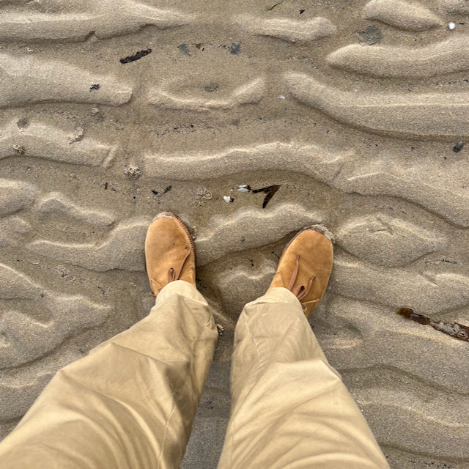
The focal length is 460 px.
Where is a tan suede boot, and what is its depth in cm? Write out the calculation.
Position in the image: (306, 266)
Opposite edges: (305, 314), (315, 225)
Apparent size = sqrt((315 - 305)**2 + (314 - 225)**2) = 90 px
Actual size ~ 16.5 cm
Distance = focal length * actual size / apparent size = 460 * 16.5 / 90 = 84.3 cm
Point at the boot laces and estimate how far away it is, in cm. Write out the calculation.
Position in the image: (300, 288)
Opposite edges: (297, 255), (305, 308)
Apparent size = sqrt((305 - 297)**2 + (308 - 255)**2) = 54 px
Actual size ~ 9.9 cm
Distance = focal length * actual size / apparent size = 460 * 9.9 / 54 = 84.3 cm
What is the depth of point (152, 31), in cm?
82.1
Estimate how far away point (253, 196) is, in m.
0.841
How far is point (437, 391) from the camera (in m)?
0.842
